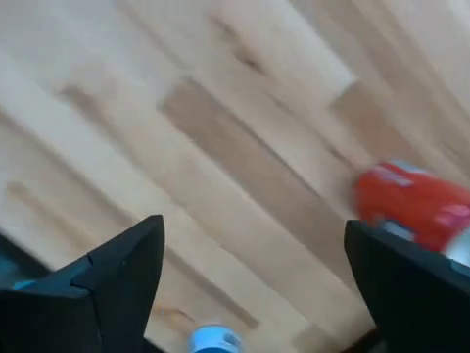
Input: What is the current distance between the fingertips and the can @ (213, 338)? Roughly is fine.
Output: Distance from the claw tips to the can @ (213, 338) is estimated at 24 centimetres.
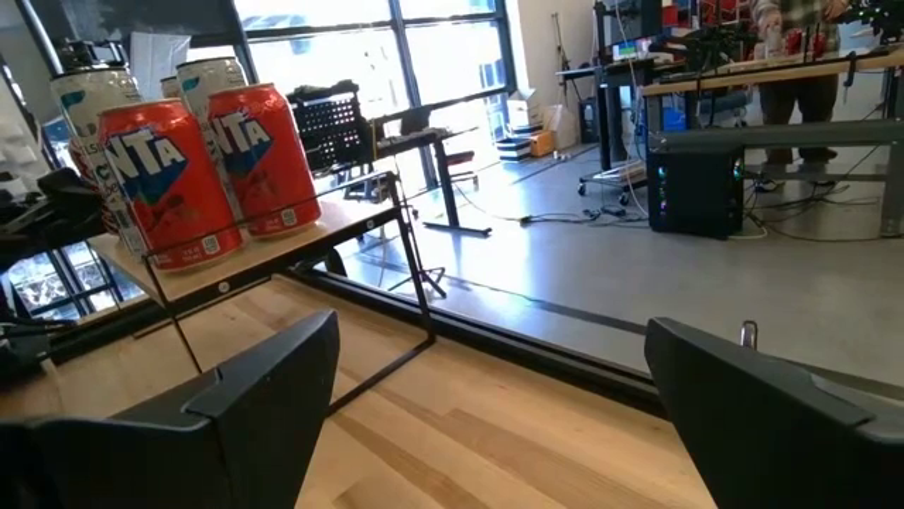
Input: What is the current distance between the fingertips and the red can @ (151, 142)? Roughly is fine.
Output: Distance from the claw tips to the red can @ (151, 142) is estimated at 32 centimetres.
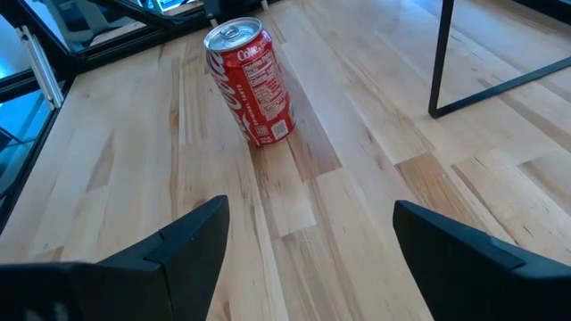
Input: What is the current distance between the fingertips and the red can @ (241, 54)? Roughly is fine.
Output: Distance from the claw tips to the red can @ (241, 54) is estimated at 18 centimetres.
